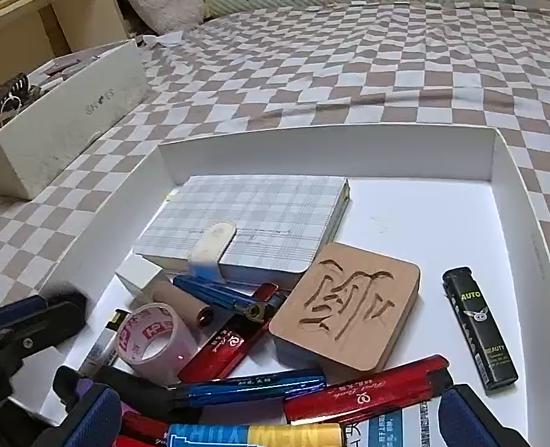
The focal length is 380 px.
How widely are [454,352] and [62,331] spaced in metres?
0.208

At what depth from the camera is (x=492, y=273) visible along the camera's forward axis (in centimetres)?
21.5

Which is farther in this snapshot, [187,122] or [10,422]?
[187,122]

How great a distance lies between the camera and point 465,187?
28.4 centimetres

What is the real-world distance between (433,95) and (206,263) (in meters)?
0.338

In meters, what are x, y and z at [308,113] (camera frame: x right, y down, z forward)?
(0.039, -0.133, 0.440)

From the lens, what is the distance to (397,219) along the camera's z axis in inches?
10.71

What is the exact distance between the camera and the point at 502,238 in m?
0.235

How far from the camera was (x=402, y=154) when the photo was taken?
0.297 metres

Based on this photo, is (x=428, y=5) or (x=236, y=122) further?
(x=428, y=5)

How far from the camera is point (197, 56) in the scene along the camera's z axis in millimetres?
740

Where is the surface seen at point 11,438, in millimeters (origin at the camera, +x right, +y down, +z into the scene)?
(-174, 131, 171)

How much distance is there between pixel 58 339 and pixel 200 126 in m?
0.374

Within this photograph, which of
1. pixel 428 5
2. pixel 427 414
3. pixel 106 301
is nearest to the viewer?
pixel 427 414

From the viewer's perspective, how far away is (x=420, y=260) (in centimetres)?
23.7

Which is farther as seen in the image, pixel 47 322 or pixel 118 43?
pixel 118 43

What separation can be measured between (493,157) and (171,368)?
0.928 ft

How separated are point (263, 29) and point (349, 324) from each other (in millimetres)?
847

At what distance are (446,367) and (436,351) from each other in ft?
0.095

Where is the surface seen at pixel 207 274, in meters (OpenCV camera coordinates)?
(-0.045, 0.034, 0.250)

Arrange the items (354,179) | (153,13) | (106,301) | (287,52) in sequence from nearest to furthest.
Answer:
1. (106,301)
2. (354,179)
3. (287,52)
4. (153,13)

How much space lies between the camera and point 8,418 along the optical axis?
0.587ft

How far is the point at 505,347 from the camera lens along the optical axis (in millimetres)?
165
